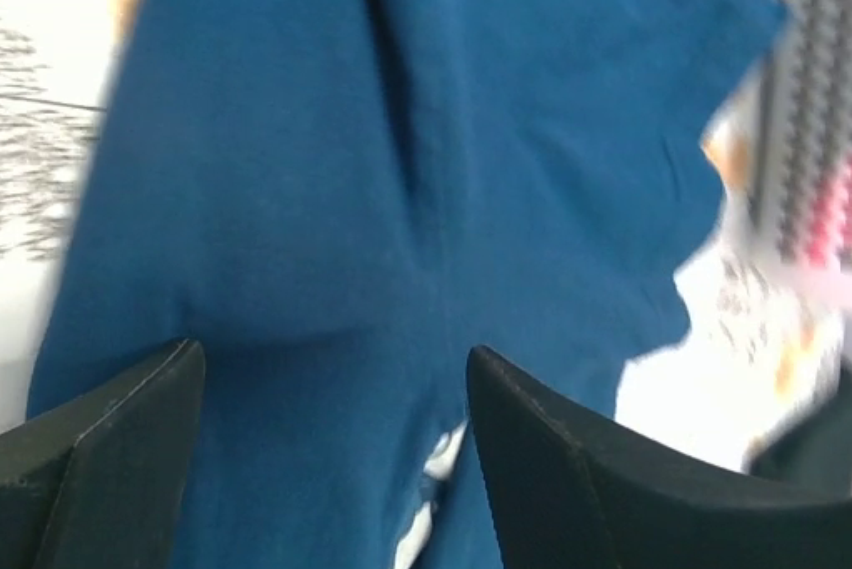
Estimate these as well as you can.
Query: I need the approach-axis distance from the fingertips to the blue cloth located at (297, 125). Round it.
Result: 5 centimetres
